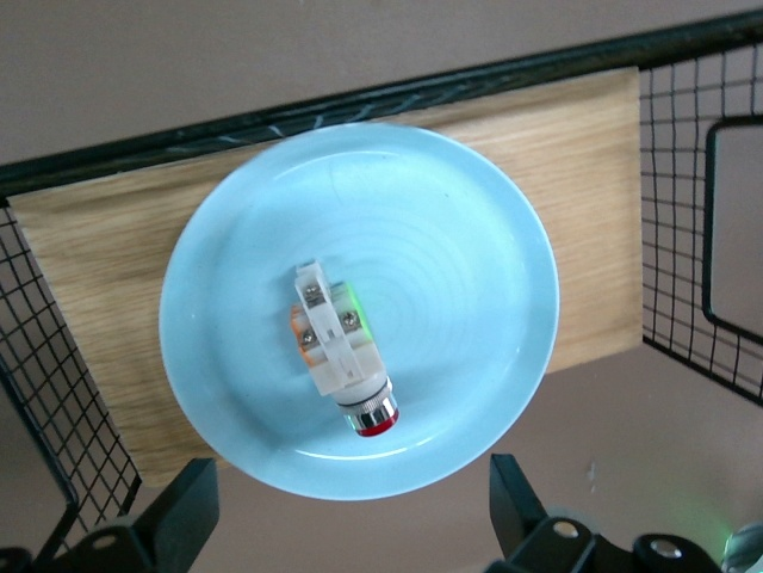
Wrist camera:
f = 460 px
In the gripper's forward direction, the gap from the tips to the plate at pixel (x=447, y=275) measures 7.5 centimeters.
The fingertips would draw even with the red button at pixel (x=342, y=350) after a forward move of 3.1 centimeters.
Compared with the fingertips, the red button at pixel (x=342, y=350) sits off to the side by 0.7 centimeters to the left.
The sideways correction needed to align the end effector with the plate at pixel (x=447, y=275) is 4.2 centimeters to the right.
